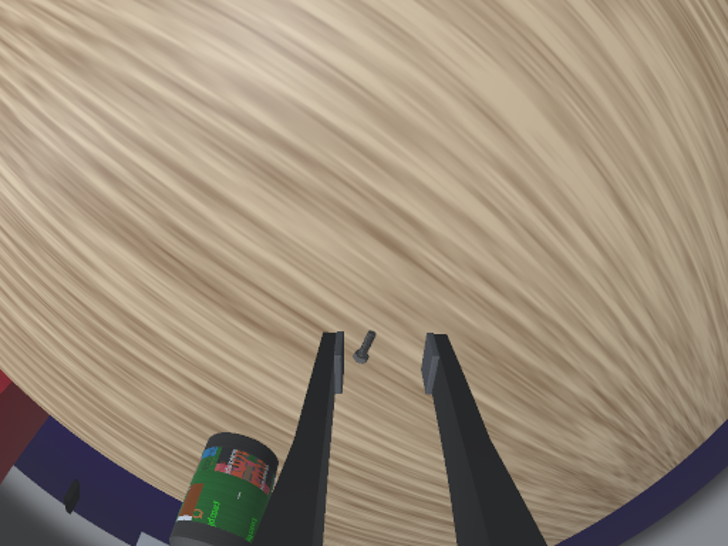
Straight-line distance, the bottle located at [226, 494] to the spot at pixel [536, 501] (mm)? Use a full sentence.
The straight-line distance between the bottle located at [226, 494] and the spot at pixel [536, 501] is 311 mm.

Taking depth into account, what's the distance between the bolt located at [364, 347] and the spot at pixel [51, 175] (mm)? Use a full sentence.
Between the bolt located at [364, 347] and the spot at pixel [51, 175], the distance is 225 mm.

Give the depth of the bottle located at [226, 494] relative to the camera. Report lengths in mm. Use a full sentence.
The estimated depth of the bottle located at [226, 494] from the camera is 191 mm.

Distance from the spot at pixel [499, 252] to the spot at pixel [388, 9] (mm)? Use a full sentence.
A straight line from the spot at pixel [388, 9] to the spot at pixel [499, 252] would be 128 mm long.

